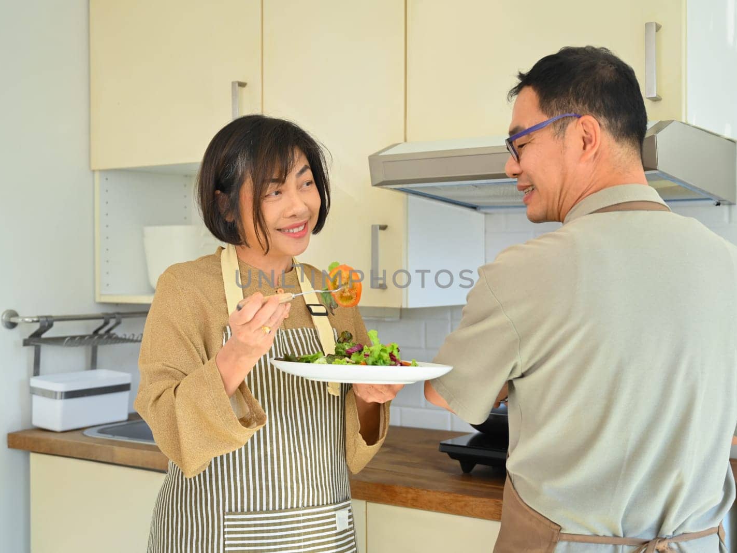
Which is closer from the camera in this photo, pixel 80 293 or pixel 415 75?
pixel 415 75

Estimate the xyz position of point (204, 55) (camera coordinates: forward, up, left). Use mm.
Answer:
(2330, 662, 492)

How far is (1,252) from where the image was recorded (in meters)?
2.32

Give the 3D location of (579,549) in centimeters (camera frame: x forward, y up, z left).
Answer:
(110, -38, -30)

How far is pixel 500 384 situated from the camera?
1.11 m

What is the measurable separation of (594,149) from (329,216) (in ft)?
3.47

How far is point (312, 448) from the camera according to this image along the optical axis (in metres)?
1.44

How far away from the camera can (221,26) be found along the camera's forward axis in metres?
2.29

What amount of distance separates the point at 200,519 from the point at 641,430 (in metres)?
0.78

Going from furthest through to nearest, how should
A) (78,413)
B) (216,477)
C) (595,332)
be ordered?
(78,413)
(216,477)
(595,332)

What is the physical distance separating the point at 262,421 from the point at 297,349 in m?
0.25

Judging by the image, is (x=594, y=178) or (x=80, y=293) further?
(x=80, y=293)

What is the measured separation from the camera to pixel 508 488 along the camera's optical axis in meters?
1.22

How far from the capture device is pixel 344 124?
2079 mm

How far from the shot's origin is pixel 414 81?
1.96m

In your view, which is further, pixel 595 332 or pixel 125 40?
pixel 125 40

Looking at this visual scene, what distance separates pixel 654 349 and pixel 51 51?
2.17 meters

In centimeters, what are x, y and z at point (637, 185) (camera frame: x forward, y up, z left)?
(113, 13, -39)

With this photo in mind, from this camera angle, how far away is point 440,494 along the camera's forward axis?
1.69m

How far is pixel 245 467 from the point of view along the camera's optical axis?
140cm

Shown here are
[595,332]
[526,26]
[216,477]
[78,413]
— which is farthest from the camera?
[78,413]

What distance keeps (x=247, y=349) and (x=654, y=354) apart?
576 mm

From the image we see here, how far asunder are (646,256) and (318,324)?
69cm
